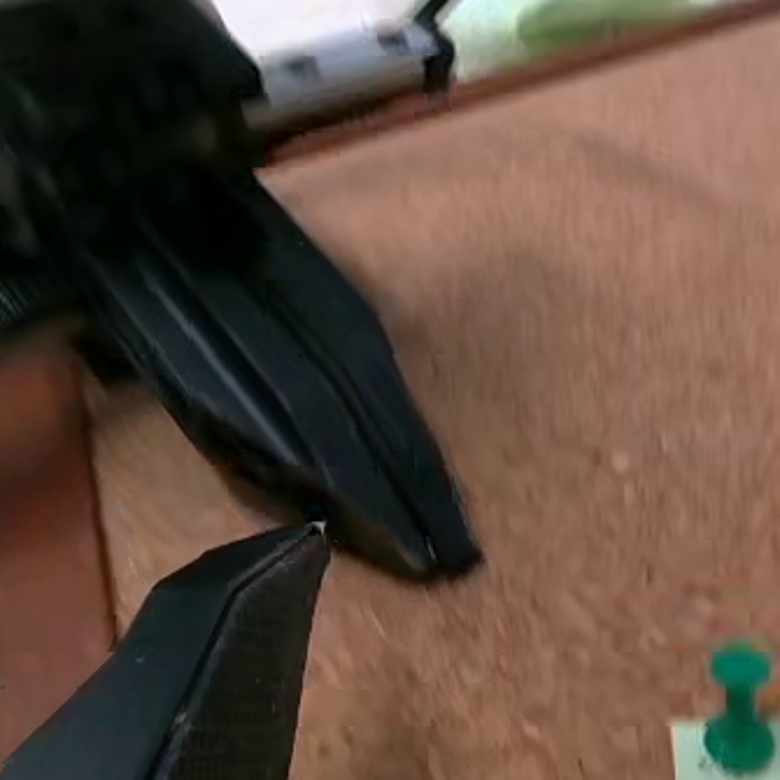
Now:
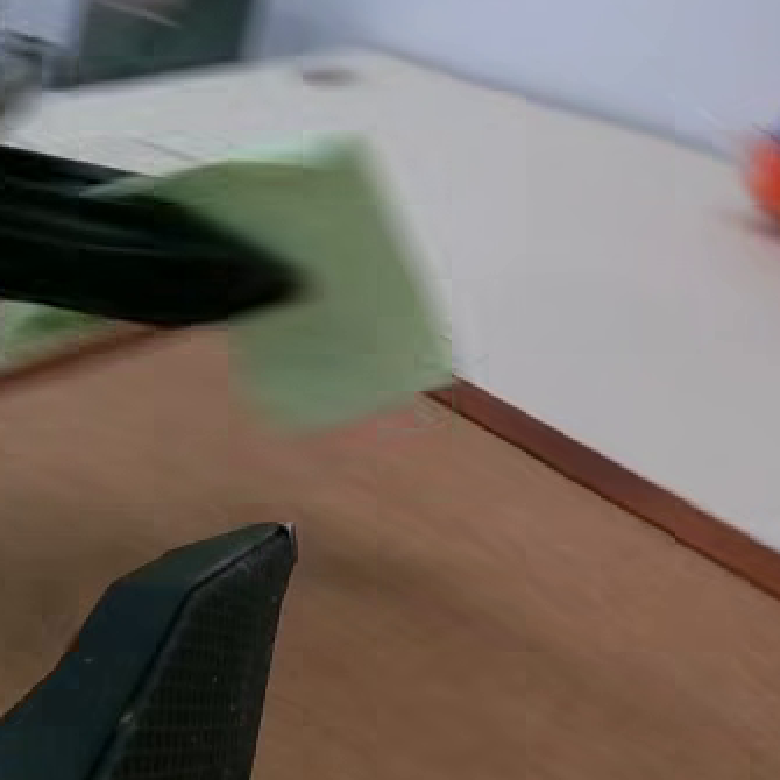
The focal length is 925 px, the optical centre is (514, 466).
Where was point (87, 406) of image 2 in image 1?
[632, 102]
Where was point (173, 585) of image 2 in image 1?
on the gripper
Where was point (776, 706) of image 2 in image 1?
out of view
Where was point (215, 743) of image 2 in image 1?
on the gripper
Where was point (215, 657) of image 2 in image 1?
on the gripper
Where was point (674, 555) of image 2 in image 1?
out of view
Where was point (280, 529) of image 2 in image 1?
on the gripper
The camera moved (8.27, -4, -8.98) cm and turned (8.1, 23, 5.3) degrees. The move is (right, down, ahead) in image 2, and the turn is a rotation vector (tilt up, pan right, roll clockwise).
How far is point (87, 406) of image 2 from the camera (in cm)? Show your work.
In image 1: (632, 102)
Lens distortion: small
Corrected for the turn = (632, 102) rotated by (-8.1, -23, -5.3) degrees = (228, 245)
Shift in y = 245 - 406 = -161 px
Pixels from centre = 245 - 466 = -221 px
Depth = (focal length * move down - pixels from centre * move ahead) / shift = (925 * (-4) - (-221) * (-8.98)) / (-161) = (-3700 - 1984.58) / (-161) = -5684.58 / (-161) = 35.3 cm
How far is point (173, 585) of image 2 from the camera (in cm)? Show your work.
In image 1: it moves with the camera, so can't triangulate
Estimated depth ~ 7.8 cm
